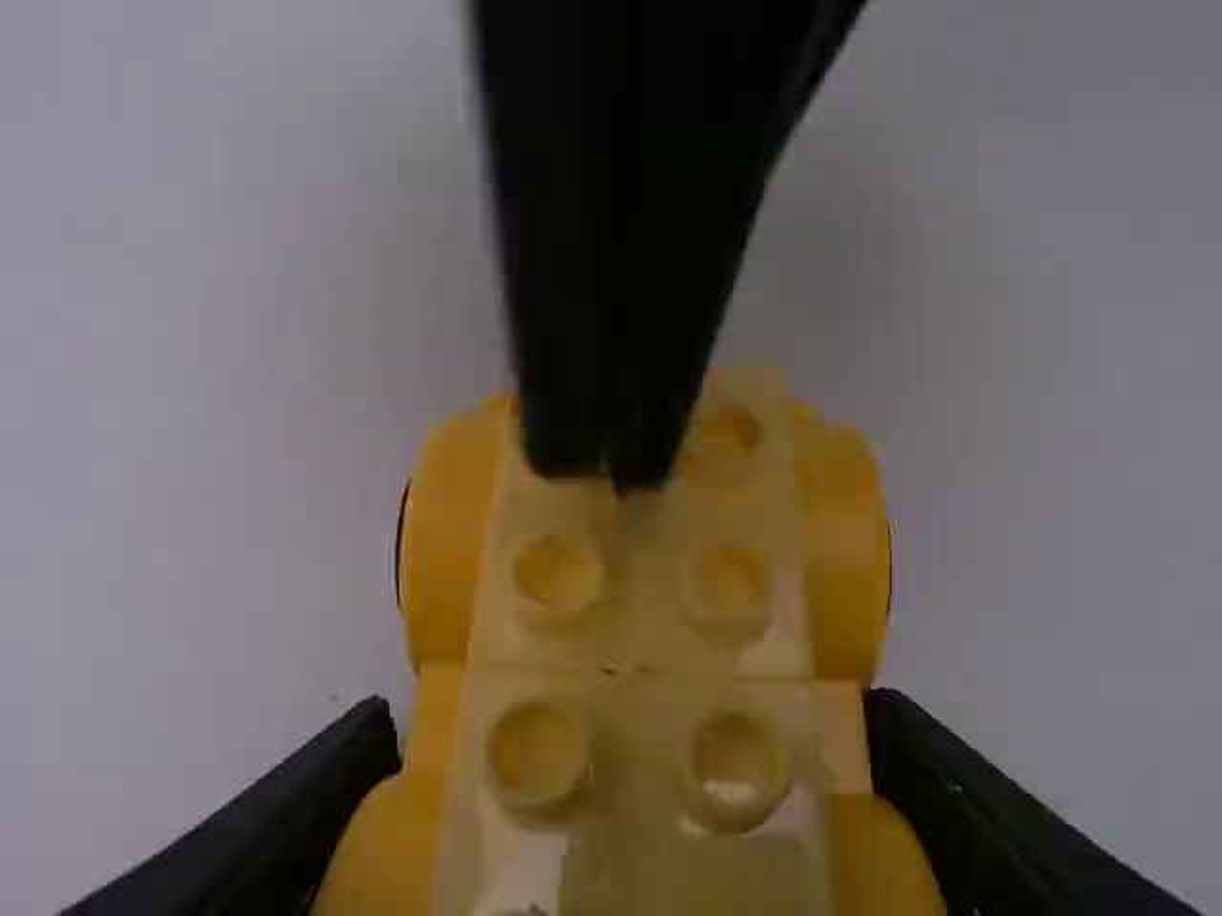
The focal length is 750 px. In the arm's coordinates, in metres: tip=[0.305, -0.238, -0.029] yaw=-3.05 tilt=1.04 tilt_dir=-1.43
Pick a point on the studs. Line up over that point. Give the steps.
Studs: at (736, 584)
Spot straight below the gripper: (631, 735)
Error right in the image ≈ 0.012 m
Error up in the image ≈ 0.004 m
Image right, in the arm's axes = (cos(yaw), sin(yaw)) = (cos(-3.05), sin(-3.05)) = (-0.996, -0.091)
Image up, in the arm's axes = (-sin(yaw), cos(yaw)) = (0.091, -0.996)
Move = error right × image right + error up × image up = 0.012 × (-0.996, -0.091) + 0.004 × (0.091, -0.996) = (-0.012, -0.005) m
Goal = tip + move = (0.305, -0.238) + (-0.012, -0.005) = (0.293, -0.243) m
Distance to move = √((-0.012)² + (-0.005)²) = 0.013 m
Already lined up (within 0.02 m)? 0.013 < 0.02, so yes
